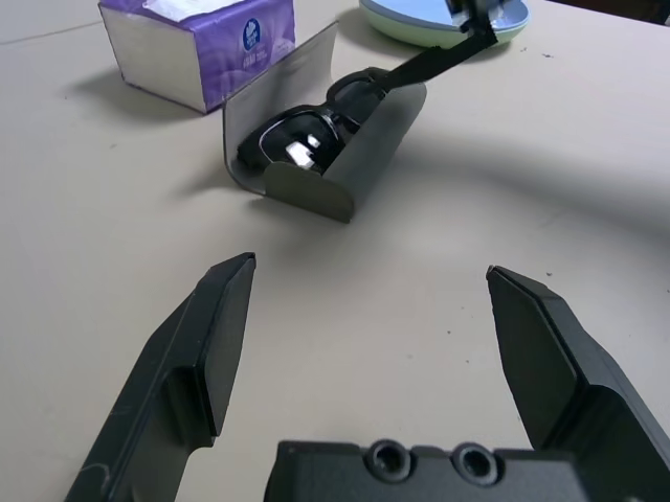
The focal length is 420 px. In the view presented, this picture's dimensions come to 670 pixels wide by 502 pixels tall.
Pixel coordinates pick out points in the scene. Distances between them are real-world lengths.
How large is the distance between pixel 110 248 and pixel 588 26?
630 mm

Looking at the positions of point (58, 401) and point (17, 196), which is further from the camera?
point (17, 196)

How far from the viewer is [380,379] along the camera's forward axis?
0.183 meters

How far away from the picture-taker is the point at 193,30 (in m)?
0.279

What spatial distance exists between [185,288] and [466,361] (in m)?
0.142

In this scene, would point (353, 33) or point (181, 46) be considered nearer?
point (181, 46)

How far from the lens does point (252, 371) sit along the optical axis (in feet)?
0.593

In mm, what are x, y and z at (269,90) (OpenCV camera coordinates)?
(-42, -108, 270)

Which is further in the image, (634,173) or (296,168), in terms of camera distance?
(634,173)

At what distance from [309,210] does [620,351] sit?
7.14 inches

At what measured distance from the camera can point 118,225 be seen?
0.770 feet

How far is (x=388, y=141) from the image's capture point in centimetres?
27.7

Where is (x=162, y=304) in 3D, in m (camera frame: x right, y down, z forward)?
(-0.084, 0.025, 0.200)

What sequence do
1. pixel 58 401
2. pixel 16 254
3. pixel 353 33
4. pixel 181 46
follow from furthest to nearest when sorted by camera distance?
1. pixel 353 33
2. pixel 181 46
3. pixel 16 254
4. pixel 58 401

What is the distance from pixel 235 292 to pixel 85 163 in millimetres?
230

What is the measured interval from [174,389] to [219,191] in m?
0.200

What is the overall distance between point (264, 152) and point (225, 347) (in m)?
0.179

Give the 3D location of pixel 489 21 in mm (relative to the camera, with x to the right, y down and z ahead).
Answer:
(93, -139, 243)

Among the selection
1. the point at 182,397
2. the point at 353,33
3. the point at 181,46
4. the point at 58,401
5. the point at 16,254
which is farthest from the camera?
the point at 353,33

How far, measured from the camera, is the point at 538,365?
0.093 m

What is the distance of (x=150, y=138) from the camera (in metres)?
0.296

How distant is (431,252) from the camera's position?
0.777 ft

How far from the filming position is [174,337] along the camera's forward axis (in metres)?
0.083
